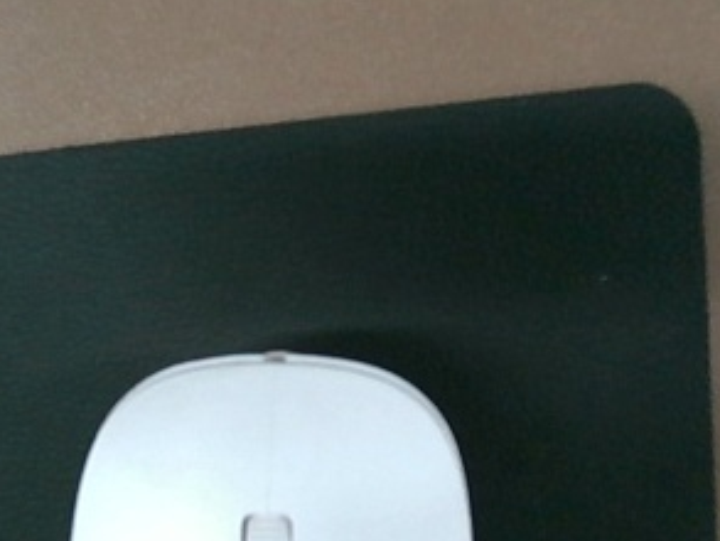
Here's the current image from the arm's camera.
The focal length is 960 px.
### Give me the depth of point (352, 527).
Roughly 12.2 cm

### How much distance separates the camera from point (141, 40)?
Roughly 16.7 cm

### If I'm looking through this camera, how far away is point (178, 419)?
Roughly 12.5 cm

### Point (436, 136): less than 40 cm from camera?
Yes

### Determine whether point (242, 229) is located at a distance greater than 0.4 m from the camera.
No

